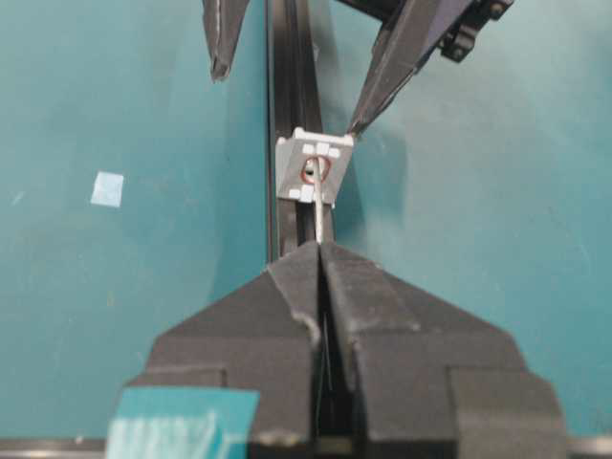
Measured from the camera, the small pale square sticker @ (107, 189) is 244 millimetres away.
The distance from the camera to the point at (187, 51) comes out to 320 millimetres.
Of the point at (181, 14) and the point at (286, 171), the one nearer the lens is the point at (286, 171).
